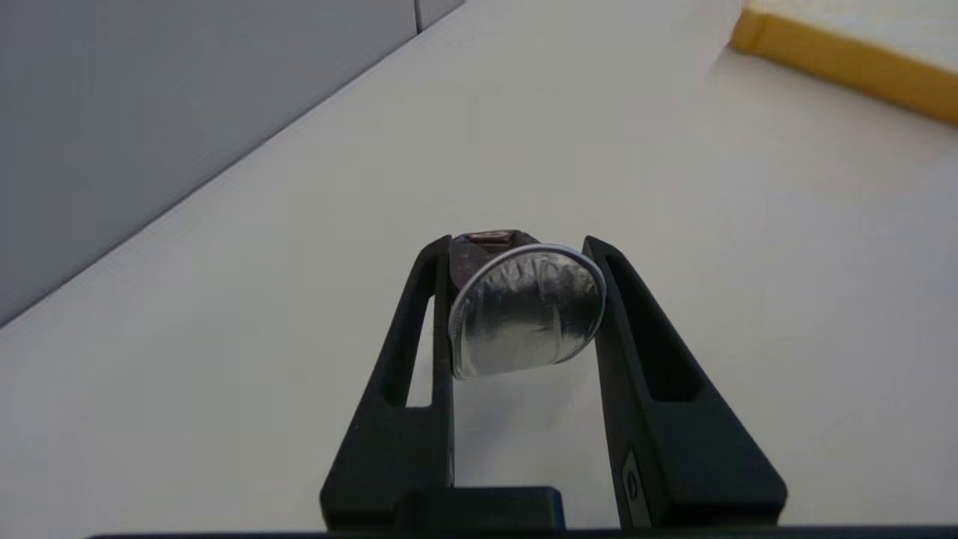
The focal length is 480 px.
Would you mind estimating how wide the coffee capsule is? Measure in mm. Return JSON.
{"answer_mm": 32}
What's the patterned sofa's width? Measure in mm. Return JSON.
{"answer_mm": null}
